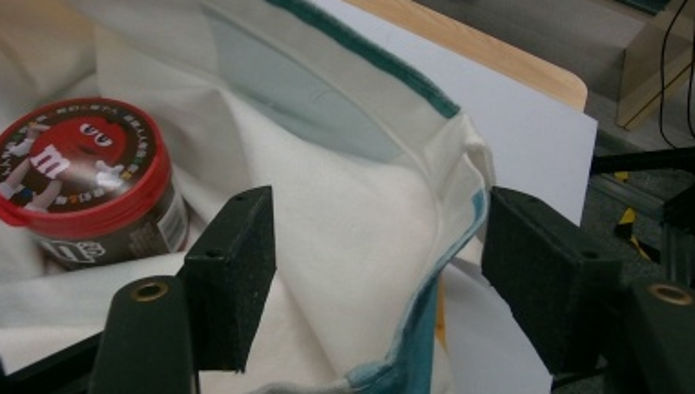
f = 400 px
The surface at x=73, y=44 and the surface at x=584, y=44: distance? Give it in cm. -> 191.6 centimetres
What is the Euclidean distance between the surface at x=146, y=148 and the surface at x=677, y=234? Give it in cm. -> 140.0 centimetres
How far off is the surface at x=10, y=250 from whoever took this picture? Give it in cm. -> 17.7 centimetres
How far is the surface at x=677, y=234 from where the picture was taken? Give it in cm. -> 111.8 centimetres
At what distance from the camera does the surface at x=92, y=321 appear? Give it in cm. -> 16.6 centimetres
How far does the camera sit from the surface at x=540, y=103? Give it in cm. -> 35.5 centimetres
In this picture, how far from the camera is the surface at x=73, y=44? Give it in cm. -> 23.3 centimetres
